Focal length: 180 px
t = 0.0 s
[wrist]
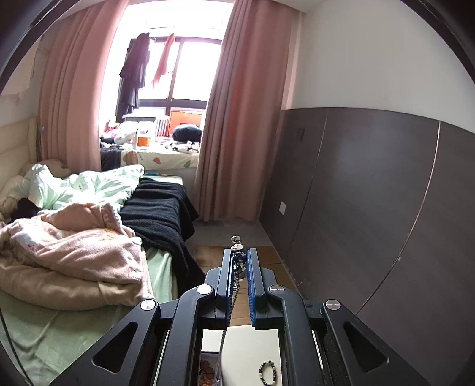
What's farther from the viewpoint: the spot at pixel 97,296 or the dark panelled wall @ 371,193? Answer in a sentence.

The dark panelled wall @ 371,193 sits farther back.

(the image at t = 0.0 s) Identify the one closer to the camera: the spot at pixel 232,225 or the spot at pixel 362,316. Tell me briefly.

Should be the spot at pixel 362,316.

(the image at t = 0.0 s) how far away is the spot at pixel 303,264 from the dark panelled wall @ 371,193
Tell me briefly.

Close to 66.4 cm.

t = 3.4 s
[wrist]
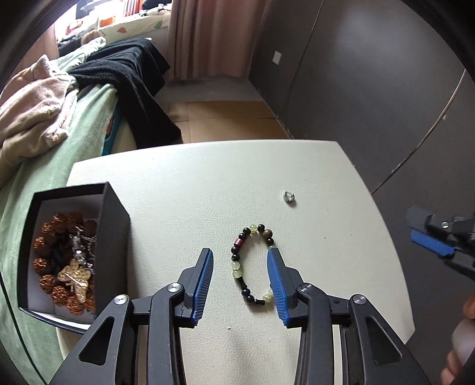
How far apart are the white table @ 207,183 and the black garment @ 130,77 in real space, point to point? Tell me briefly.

Around 53.3 cm.

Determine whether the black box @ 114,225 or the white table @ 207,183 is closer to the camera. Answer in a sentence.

That would be the black box.

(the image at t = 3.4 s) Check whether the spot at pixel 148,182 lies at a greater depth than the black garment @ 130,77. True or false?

False

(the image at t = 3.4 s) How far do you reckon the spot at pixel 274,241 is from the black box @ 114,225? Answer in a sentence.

I get 14.5 cm.

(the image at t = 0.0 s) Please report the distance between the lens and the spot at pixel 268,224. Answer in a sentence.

The spot at pixel 268,224 sits about 170.1 cm away.

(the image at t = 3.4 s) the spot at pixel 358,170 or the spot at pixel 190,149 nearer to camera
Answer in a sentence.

The spot at pixel 190,149 is closer.

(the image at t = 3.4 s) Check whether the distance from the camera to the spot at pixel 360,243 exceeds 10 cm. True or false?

True

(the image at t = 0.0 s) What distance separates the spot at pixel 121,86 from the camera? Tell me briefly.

135.5 cm, roughly.

